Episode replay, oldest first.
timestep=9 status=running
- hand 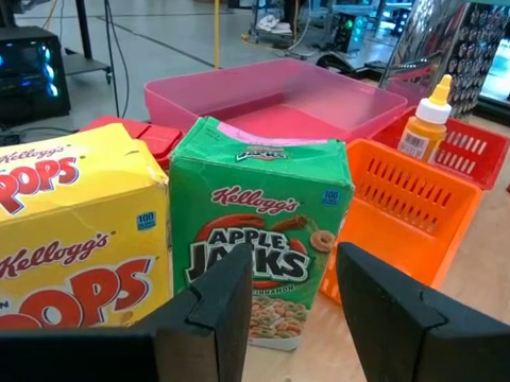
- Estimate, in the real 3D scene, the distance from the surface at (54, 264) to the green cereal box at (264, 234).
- 0.078m
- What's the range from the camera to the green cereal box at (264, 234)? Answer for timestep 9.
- 0.147m
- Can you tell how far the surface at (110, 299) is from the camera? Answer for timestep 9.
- 0.137m
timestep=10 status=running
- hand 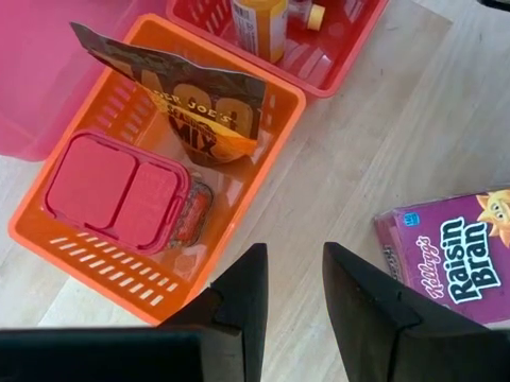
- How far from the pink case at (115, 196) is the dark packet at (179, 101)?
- 0.054m
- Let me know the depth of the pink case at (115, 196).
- 0.164m
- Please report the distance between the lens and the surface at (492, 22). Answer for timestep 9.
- 0.408m
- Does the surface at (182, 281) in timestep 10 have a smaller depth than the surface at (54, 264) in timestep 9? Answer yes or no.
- no
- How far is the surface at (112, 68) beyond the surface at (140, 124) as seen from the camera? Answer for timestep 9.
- 2.366m
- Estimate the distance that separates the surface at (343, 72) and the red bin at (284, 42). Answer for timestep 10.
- 0.055m
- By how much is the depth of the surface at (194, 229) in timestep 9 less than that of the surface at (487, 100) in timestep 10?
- 0.099m
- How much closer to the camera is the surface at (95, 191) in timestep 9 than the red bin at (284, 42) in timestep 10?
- 0.119m
